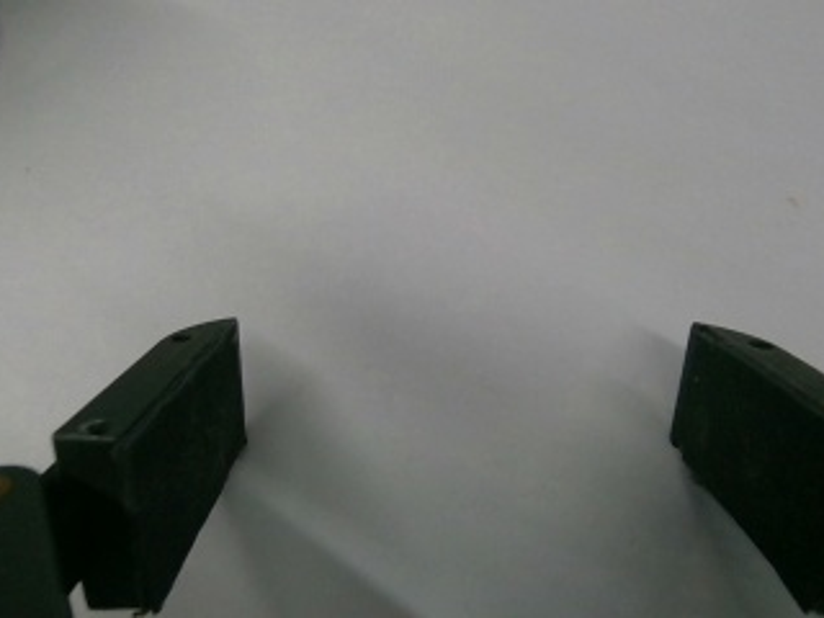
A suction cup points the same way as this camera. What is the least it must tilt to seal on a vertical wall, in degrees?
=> 61°
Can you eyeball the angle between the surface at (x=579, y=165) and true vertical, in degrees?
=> 90°
